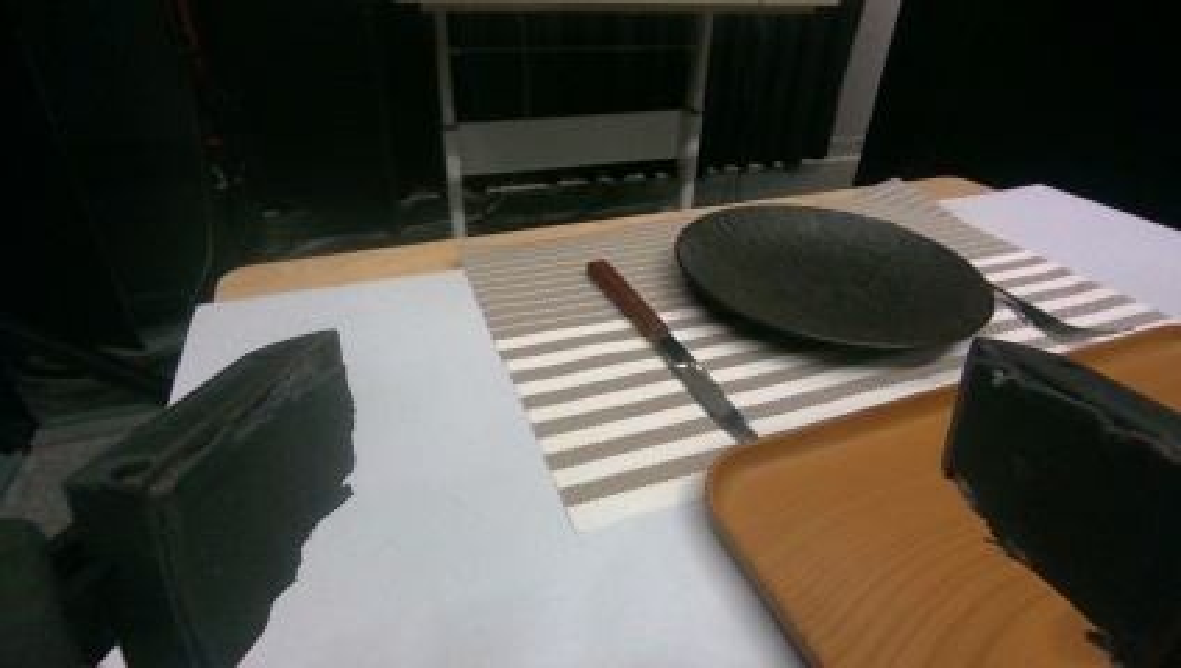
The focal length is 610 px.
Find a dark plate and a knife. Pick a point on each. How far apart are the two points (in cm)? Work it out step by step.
Dark plate: pixel (825, 274), depth ≈ 43.3 cm
Knife: pixel (614, 285), depth ≈ 41.1 cm
Gap across the image ≈ 15.3 cm
Depth gap = 43.3 − 41.1 = 2.2 cm
Total distance = √(gap across the image² + depth gap²) = √(15.3² + 2.2²) = 15.5 cm
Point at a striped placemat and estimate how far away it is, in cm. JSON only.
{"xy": [628, 438], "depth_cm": 29.8}
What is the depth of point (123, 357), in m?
1.24
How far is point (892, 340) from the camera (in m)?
0.35
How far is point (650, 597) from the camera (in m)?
0.23
